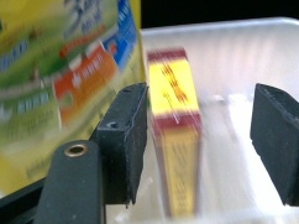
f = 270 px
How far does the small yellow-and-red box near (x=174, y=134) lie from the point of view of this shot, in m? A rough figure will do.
Estimated at 0.13 m.
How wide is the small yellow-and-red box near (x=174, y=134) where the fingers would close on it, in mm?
Just about 23 mm.
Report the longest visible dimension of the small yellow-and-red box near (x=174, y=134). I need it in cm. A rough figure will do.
Approximately 11 cm.
